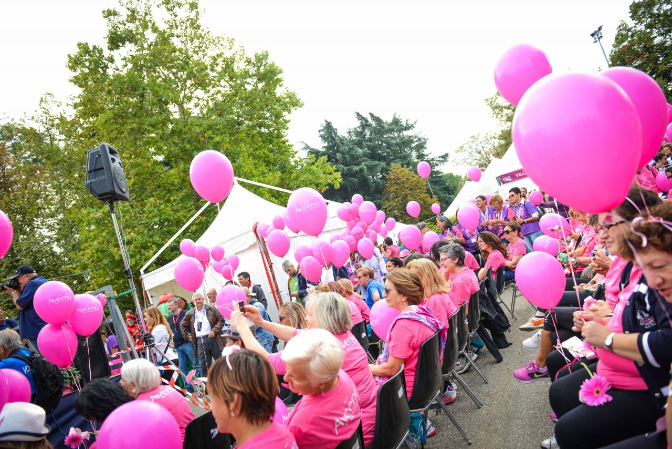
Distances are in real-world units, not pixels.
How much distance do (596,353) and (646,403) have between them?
0.58 m

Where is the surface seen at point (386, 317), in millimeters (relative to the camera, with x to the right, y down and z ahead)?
(431, 793, 3611)

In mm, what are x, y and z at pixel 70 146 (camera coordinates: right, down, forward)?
(-12626, -3702, 20156)

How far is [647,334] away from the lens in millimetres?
1659

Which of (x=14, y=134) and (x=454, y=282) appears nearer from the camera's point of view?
(x=454, y=282)

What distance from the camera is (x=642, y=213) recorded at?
1.80m

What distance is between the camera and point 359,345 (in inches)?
113

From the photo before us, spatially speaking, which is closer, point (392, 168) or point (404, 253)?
point (404, 253)

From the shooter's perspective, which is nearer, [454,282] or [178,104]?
[454,282]

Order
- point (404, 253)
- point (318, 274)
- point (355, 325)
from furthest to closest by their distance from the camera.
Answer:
point (404, 253) > point (318, 274) > point (355, 325)

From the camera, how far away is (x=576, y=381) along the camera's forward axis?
2.25 metres

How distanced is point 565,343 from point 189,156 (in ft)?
54.1

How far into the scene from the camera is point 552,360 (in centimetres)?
287

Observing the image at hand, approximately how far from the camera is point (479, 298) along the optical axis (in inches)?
201

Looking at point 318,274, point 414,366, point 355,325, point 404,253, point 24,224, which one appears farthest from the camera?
point 24,224

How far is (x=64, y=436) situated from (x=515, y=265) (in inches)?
226

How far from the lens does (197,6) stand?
61.9ft

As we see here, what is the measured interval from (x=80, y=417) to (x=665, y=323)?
15.0ft

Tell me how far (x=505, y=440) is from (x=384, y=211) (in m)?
28.0

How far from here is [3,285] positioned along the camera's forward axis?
14.6 ft

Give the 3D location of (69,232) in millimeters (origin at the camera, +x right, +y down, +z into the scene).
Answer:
(-12047, 367, 19156)

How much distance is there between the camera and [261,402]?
1.84 metres

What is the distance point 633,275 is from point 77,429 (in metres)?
3.56
